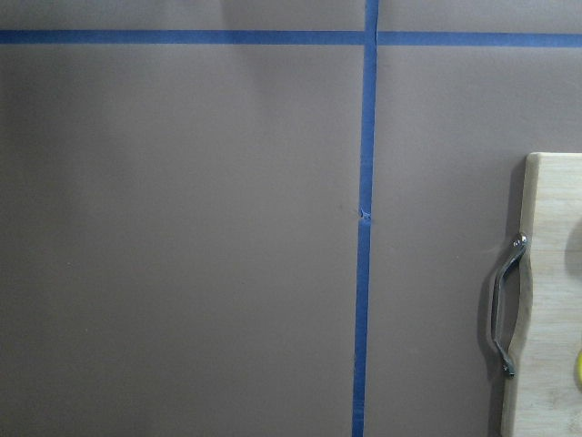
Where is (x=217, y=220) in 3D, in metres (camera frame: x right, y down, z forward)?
(-0.057, 0.000, 0.329)

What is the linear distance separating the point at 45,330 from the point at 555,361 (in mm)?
401

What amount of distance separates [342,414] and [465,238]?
17.4cm

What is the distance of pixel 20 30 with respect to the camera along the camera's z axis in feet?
1.021

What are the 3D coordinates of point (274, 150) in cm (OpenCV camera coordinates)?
(-1.3, -5.3, 32.2)

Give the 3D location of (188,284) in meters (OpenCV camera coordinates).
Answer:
(-0.081, 0.050, 0.335)

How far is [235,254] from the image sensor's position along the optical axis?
33.2 cm

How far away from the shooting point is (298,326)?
33.9 cm

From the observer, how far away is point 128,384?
0.346 metres

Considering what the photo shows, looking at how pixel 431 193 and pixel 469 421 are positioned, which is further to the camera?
pixel 469 421

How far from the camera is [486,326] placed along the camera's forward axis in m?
0.337

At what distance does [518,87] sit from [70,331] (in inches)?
15.59

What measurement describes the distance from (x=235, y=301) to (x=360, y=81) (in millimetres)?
195

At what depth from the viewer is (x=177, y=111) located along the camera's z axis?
0.318 m

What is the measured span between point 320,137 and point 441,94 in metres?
0.095

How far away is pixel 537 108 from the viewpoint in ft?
1.037

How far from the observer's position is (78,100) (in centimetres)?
31.7

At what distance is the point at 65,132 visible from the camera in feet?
1.051

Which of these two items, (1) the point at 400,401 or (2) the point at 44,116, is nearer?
(2) the point at 44,116

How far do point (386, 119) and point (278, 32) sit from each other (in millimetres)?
102
